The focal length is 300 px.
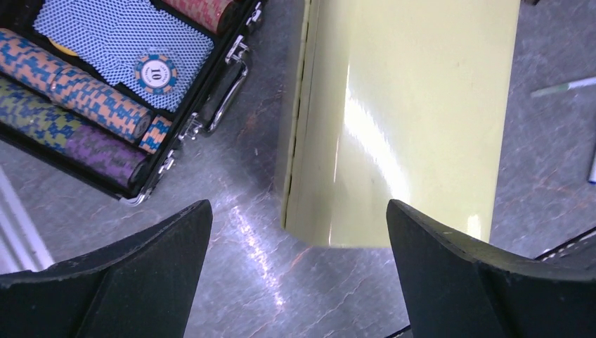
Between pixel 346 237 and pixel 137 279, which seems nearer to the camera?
pixel 137 279

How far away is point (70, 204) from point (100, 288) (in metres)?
0.348

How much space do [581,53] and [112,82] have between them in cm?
60.9

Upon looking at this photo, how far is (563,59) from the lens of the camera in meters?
0.424

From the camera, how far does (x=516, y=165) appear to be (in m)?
0.422

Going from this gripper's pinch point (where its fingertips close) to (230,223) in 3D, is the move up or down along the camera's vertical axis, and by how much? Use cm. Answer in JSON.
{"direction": "down", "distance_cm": 4.6}

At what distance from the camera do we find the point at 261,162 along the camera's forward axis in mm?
369

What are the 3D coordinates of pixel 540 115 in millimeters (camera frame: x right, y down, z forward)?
(333, -76, 423)

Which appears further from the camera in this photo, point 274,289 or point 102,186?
point 274,289

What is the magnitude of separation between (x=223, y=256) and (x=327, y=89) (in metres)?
0.269

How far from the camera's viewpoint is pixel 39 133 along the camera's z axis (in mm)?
290

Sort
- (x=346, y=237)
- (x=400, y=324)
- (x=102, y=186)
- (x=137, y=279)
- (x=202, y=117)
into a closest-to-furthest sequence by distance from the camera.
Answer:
(x=137, y=279) → (x=346, y=237) → (x=102, y=186) → (x=202, y=117) → (x=400, y=324)

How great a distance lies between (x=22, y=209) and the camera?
1.090 ft

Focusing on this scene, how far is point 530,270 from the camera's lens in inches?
2.57

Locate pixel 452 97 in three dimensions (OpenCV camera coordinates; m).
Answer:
(0.098, -0.047, 0.198)

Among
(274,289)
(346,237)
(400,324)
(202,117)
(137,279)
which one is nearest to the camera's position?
(137,279)

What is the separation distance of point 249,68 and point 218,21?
2.50 inches

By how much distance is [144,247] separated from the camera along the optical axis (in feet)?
0.287

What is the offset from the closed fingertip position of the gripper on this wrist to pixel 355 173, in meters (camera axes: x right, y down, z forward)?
(0.033, -0.017, 0.029)

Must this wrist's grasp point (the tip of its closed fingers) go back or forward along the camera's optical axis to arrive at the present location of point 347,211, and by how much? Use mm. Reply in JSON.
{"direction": "forward", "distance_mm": 29}

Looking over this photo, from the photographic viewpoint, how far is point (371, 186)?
18.3cm

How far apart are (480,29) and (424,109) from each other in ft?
0.230

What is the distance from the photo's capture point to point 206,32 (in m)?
0.328

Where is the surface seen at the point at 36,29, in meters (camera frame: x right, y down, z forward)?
(-0.268, -0.141, 0.304)

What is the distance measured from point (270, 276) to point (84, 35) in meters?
0.334

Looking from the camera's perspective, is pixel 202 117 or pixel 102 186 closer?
pixel 102 186

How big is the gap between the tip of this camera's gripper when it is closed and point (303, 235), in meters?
0.043
